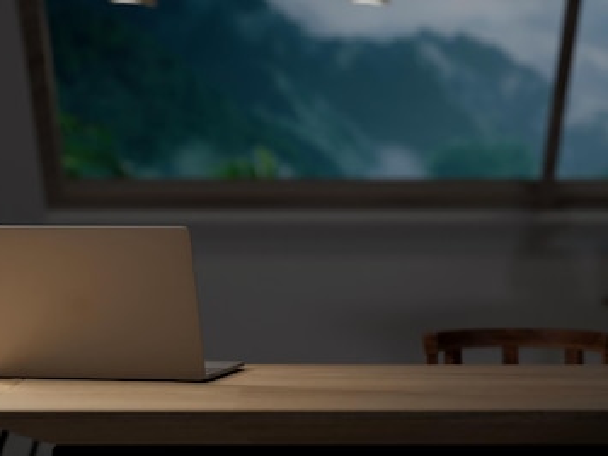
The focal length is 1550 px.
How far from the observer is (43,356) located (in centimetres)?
313

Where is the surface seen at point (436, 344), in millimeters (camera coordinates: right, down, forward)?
(327, 287, 3822)

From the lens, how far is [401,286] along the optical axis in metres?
6.29

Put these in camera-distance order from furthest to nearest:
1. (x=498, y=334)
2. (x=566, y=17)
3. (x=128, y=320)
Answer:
1. (x=566, y=17)
2. (x=498, y=334)
3. (x=128, y=320)

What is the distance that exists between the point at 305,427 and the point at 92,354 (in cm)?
56

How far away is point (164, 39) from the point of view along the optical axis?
6110mm

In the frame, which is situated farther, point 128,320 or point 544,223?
point 544,223

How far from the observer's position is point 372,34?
6.16 m

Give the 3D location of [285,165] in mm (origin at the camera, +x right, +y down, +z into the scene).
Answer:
(-76, -251, 6278)

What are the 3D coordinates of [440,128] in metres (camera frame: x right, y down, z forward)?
(0.55, -0.40, 6.30)

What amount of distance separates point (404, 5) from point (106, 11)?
1161 millimetres

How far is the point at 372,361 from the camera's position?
20.7ft

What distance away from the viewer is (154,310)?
304 cm

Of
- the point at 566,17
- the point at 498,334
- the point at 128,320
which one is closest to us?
the point at 128,320

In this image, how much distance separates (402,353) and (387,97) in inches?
40.8

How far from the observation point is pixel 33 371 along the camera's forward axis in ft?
10.4

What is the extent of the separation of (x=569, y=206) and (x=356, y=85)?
0.99 meters

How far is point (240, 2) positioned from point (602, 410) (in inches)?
142

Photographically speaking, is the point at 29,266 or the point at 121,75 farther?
the point at 121,75

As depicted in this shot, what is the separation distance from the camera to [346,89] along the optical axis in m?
6.26

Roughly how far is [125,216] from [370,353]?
1133 mm

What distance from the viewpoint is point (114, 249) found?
302cm

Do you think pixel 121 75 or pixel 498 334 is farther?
pixel 121 75
